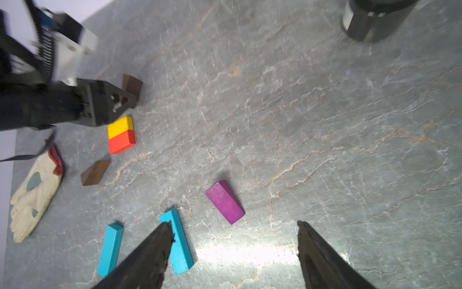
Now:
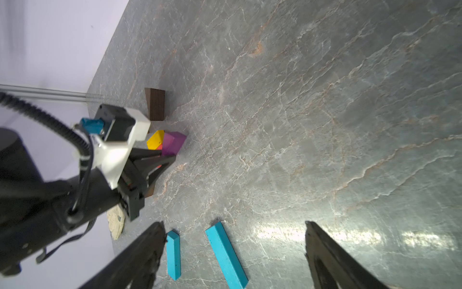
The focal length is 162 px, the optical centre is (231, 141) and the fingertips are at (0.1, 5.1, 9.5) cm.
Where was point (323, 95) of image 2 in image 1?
[273, 113]
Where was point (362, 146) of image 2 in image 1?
[292, 149]
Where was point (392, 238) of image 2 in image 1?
[303, 211]
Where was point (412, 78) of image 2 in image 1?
[320, 113]
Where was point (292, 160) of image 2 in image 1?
[248, 156]
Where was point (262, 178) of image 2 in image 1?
[222, 168]
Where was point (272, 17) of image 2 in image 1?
[249, 54]
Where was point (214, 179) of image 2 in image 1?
[178, 168]
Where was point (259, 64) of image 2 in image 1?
[235, 82]
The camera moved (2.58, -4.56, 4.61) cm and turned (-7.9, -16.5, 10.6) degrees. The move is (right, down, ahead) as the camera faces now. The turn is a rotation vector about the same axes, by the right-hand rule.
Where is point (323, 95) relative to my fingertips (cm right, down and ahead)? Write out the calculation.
Same point in image 1: (273, 113)
Lens distortion: small
Corrected for the turn = (273, 113) rotated by (7.9, 16.5, -10.6) degrees = (322, 71)
Disparity in y = 71 - 95 = -24 px
Pixels from centre = 71 - 141 = -70 px
Depth = (focal length * move down - pixels from centre * move ahead) / disparity = (162 * (-4.56) - (-70) * 4.61) / (-24) = (-738.72 - (-322.7)) / (-24) = -416.02 / (-24) = 17.3 cm
Right of the camera ≈ 9.8 cm
Down from the camera ≈ -4.5 cm
From the fingertips = (right, down, depth) - fingertips = (9.8, -4.5, 17.3) - (0.1, 5.1, 9.5) = (9.7, -9.6, 7.8) cm
Between the fingers? no
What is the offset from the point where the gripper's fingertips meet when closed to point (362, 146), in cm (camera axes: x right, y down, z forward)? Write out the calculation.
Same point in image 1: (292, 149)
Lens distortion: small
Corrected for the turn = (292, 149) rotated by (7.9, 16.5, -10.6) degrees = (353, 108)
Disparity in y = 108 - 146 = -38 px
Pixels from centre = 108 - 141 = -33 px
Depth = (focal length * move down - pixels from centre * move ahead) / disparity = (162 * (-4.56) - (-33) * 4.61) / (-38) = (-738.72 - (-152.13)) / (-38) = -586.59 / (-38) = 15.4 cm
Right of the camera = (x - centre x) * depth / focal length = (362 - 231) * 15.4 / 162 = 12.5 cm
Down from the camera = (y - centre y) * depth / focal length = (146 - 141) * 15.4 / 162 = 0.5 cm
From the fingertips = (right, down, depth) - fingertips = (12.5, 0.5, 15.4) - (0.1, 5.1, 9.5) = (12.4, -4.6, 5.9) cm
Between the fingers? no
